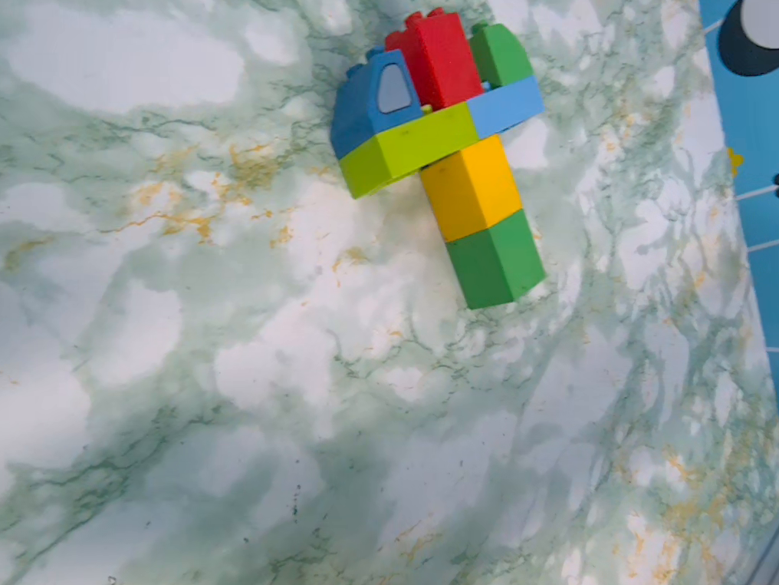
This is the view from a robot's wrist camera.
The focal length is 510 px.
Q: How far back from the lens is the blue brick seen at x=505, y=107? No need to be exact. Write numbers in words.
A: Twenty-seven centimetres.
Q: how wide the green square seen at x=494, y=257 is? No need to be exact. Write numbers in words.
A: Four centimetres.
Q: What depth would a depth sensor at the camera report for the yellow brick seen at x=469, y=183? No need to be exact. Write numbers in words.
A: Twenty-six centimetres.
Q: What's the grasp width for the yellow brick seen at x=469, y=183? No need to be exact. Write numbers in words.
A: Four centimetres.
